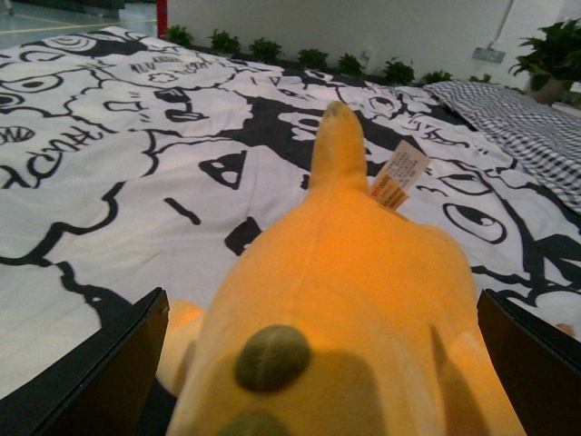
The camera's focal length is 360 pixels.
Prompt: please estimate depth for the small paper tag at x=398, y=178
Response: The depth is 21.0cm.

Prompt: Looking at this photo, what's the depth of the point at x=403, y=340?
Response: That's 12.0cm.

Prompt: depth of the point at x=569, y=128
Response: The camera is 87.1cm from the point at x=569, y=128.

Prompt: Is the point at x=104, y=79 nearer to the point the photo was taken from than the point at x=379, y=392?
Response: Nope

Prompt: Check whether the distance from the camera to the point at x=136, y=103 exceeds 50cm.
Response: Yep

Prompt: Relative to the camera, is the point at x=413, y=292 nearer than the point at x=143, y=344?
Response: Nope

